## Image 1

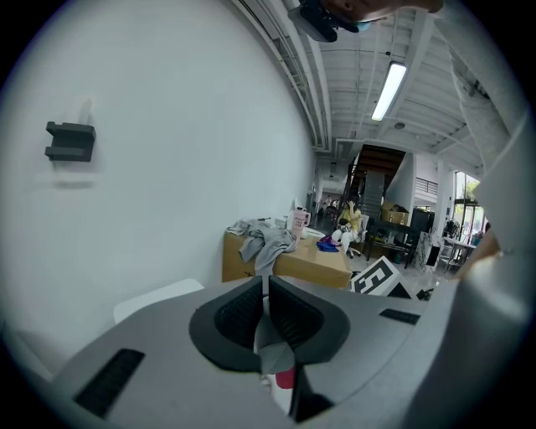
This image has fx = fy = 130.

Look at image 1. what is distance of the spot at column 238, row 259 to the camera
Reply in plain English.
The camera is separated from the spot at column 238, row 259 by 773 mm.
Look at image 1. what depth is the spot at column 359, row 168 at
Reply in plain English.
The image puts the spot at column 359, row 168 at a depth of 2948 mm.
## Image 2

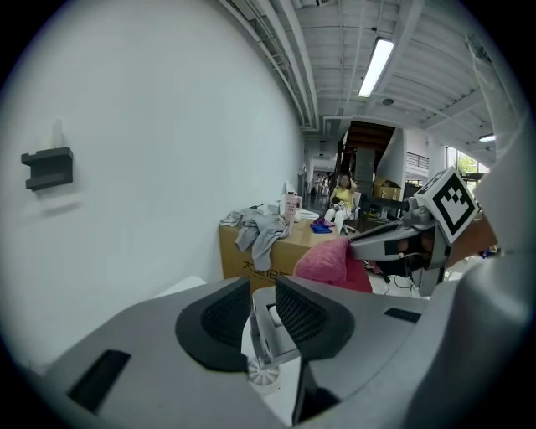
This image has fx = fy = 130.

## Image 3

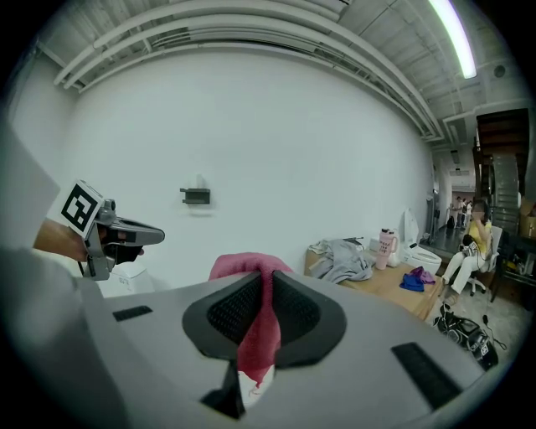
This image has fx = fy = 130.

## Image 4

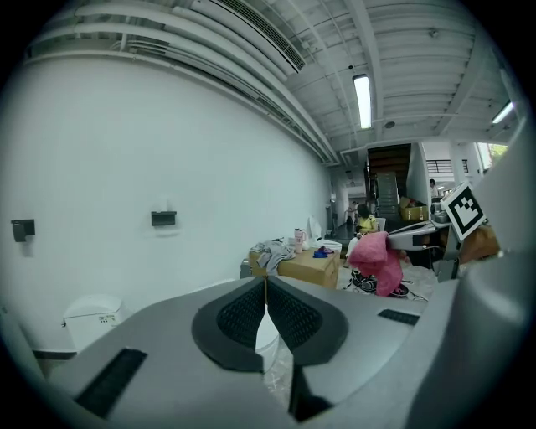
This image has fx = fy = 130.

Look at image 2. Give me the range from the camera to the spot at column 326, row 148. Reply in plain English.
The distance between the lens and the spot at column 326, row 148 is 3608 mm.
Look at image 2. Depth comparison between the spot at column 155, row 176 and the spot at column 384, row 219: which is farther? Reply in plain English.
Seen from the camera, of the spot at column 155, row 176 and the spot at column 384, row 219 the further one is the spot at column 384, row 219.
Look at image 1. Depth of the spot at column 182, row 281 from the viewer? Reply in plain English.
From the lens, the spot at column 182, row 281 is about 480 mm away.
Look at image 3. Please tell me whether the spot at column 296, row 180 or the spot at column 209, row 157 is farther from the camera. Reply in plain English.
Of the spot at column 296, row 180 and the spot at column 209, row 157, the one with the larger depth is the spot at column 296, row 180.
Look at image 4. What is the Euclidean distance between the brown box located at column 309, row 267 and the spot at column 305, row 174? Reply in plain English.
A string stretched from the brown box located at column 309, row 267 to the spot at column 305, row 174 would measure 1892 mm.
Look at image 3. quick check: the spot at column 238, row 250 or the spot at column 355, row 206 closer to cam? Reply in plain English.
When the spot at column 238, row 250 and the spot at column 355, row 206 are compared by distance to the camera, the closer is the spot at column 238, row 250.
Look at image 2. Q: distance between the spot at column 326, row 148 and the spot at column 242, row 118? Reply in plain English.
The spot at column 326, row 148 and the spot at column 242, row 118 are 3782 mm apart.
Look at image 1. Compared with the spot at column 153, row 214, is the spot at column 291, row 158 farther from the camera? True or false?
true
